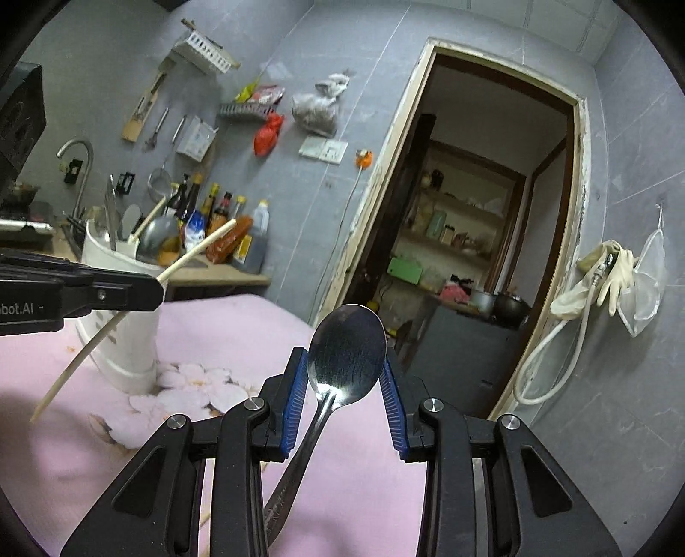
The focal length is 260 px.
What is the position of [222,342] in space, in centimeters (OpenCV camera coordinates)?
(-17.2, 8.2, 35.3)

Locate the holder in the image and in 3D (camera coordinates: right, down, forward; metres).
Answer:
(129,347), at (-0.190, 0.055, 0.176)

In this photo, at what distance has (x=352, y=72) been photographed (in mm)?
814

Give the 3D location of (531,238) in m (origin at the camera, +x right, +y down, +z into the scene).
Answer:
(1.256, -0.314, 1.373)

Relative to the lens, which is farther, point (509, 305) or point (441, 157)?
point (441, 157)

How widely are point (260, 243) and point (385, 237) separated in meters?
1.03

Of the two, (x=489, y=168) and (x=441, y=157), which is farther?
(x=441, y=157)

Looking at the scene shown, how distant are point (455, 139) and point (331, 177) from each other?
1593mm

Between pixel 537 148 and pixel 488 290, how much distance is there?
3.989ft

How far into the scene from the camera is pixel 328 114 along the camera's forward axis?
2.534ft

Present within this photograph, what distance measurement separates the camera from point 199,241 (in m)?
0.82

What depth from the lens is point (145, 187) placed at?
2.474 feet

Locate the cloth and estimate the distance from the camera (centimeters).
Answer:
(223, 326), 39.7 centimeters

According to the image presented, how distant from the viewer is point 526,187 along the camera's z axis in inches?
63.17

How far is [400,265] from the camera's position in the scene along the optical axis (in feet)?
6.34

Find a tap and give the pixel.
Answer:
(90, 158)

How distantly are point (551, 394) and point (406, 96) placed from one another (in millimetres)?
1122

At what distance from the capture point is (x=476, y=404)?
1.05m

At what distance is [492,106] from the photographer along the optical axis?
1.32 metres

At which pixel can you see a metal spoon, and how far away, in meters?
[347, 347], 0.110 meters

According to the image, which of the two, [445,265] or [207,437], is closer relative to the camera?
[207,437]
